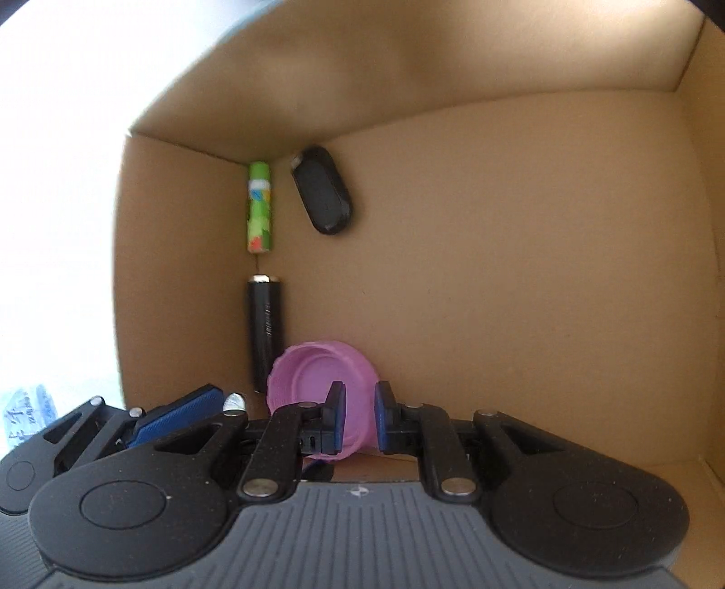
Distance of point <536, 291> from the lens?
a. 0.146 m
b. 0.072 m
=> a.
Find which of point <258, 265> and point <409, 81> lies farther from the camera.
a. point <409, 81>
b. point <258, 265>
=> b.
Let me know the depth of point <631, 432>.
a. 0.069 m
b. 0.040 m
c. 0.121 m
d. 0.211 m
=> c.
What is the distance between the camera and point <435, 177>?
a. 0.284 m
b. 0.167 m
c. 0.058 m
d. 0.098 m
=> b.
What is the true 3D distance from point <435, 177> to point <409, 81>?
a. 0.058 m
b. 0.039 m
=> a.
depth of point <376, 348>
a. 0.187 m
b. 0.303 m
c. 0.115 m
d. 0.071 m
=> a.
